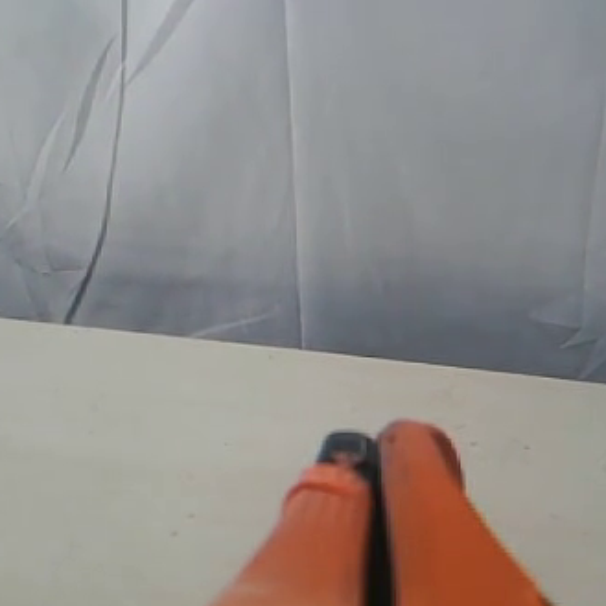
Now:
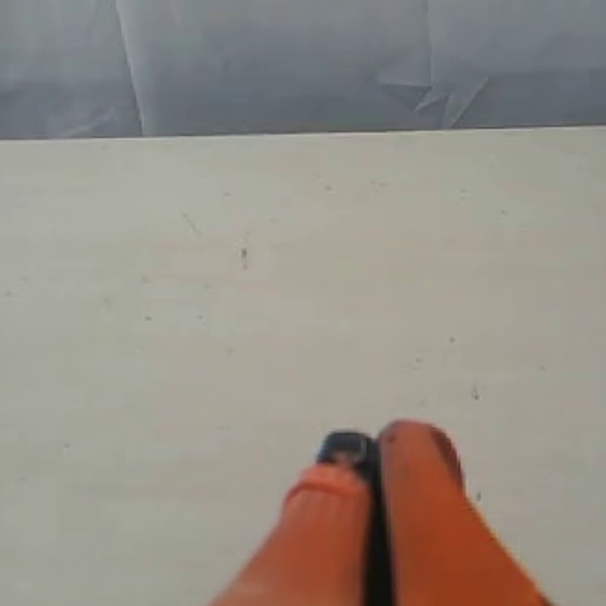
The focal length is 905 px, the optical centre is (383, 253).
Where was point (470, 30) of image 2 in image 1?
out of view
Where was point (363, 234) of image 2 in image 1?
[505, 512]
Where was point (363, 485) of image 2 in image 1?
on the gripper
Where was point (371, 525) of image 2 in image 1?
on the gripper
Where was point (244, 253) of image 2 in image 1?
hidden
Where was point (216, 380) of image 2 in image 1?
out of view
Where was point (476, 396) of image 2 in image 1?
out of view
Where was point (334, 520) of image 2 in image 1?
on the gripper
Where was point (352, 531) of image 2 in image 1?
on the gripper
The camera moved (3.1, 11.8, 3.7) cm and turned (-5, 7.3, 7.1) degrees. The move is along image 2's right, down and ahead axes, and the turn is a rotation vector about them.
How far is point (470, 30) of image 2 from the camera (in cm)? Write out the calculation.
Match in image 1: out of view, so can't triangulate
Depth ≈ 72.2 cm
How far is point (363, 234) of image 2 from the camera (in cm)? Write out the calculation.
Match in image 1: (505, 512)
Lens distortion: small
Without the rotation = (505, 512) rotated by (5, -7.3, -7.1) degrees = (413, 417)
Shift in y = 417 − 234 = 183 px
Pixels from centre = 417 − 253 = 164 px
Depth = (focal length × move down − pixels from centre × move ahead) ÷ shift = (905 × 11.8 − 164 × 3.7) ÷ 183 = (10679 − 606.8) ÷ 183 = 10072.2 ÷ 183 = 55.0 cm
